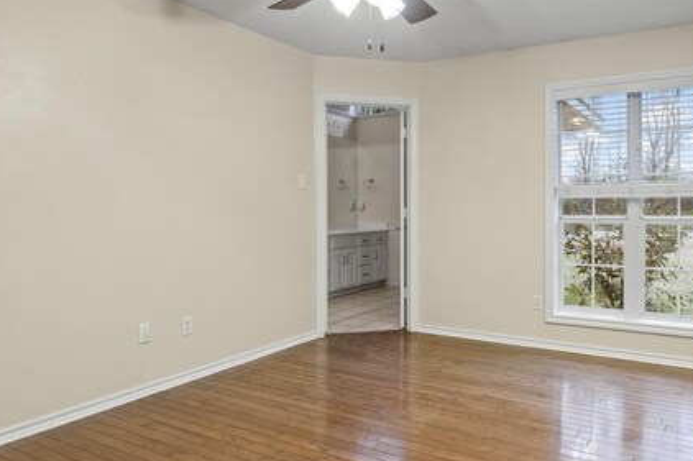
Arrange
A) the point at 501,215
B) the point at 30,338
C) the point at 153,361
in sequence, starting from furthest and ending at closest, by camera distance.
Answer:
the point at 501,215 → the point at 153,361 → the point at 30,338

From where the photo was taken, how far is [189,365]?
12.5 feet

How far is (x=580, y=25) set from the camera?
3674 mm

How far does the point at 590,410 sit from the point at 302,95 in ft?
10.9

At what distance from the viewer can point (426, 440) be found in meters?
2.68

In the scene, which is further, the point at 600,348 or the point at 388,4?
the point at 600,348

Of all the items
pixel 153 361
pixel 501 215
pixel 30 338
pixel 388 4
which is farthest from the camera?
pixel 501 215

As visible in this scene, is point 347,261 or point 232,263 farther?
point 347,261

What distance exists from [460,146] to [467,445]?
279 cm

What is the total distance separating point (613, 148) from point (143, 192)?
3.46 m

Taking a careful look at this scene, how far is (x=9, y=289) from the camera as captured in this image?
2.89 meters

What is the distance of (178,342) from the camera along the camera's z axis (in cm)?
374

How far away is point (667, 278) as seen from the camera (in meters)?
3.81

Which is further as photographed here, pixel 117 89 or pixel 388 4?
pixel 117 89

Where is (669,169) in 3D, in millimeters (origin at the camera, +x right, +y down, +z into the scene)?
(2451, -461, 3746)

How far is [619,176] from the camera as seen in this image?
3966 millimetres

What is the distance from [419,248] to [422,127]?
114 centimetres

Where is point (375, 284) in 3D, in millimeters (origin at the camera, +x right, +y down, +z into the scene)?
(437, 772, 7600)

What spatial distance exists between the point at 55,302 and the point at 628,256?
154 inches

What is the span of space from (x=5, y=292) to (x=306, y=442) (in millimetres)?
1700

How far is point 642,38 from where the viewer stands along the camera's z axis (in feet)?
12.3

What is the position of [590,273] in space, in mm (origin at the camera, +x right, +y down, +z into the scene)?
(2009, 351, 4153)

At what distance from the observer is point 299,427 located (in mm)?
2928
